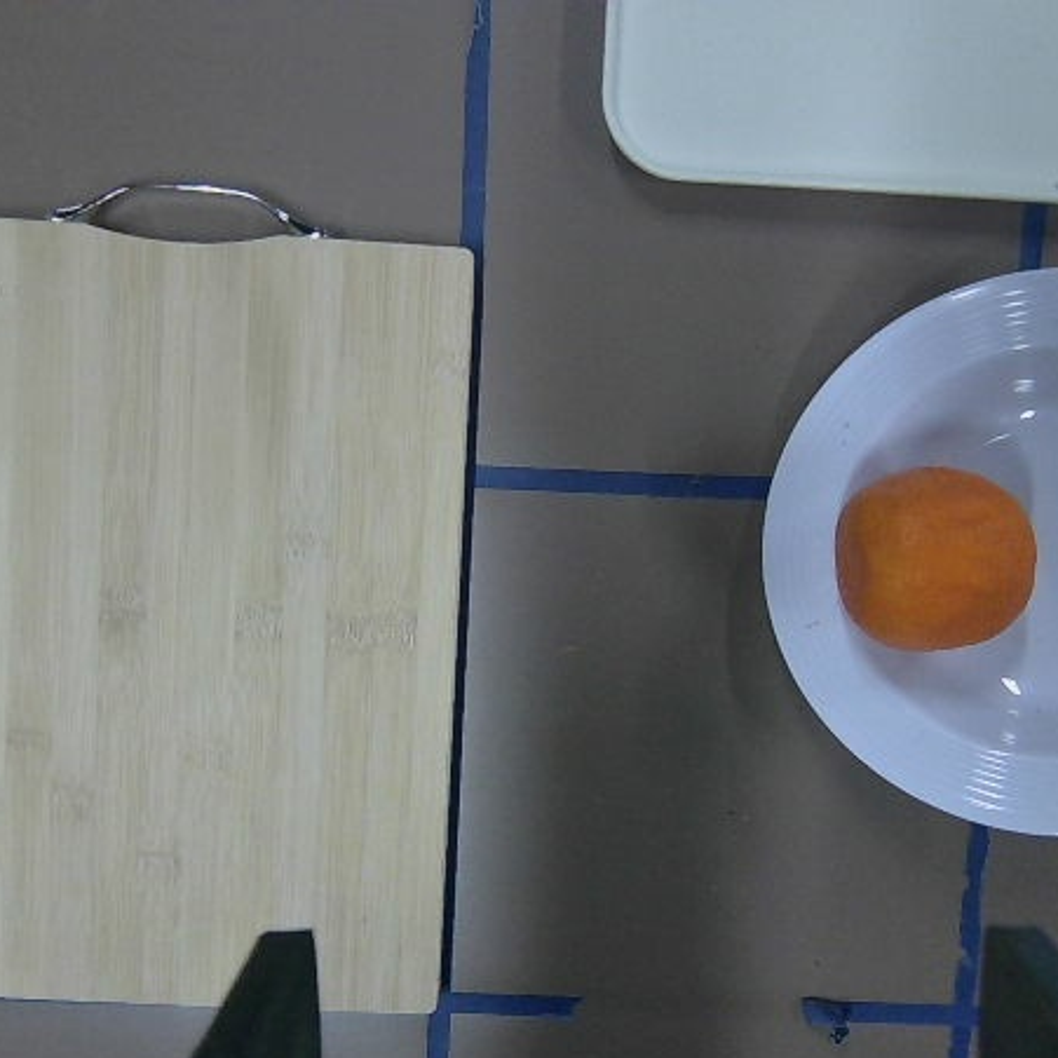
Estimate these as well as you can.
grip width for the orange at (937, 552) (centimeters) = 8
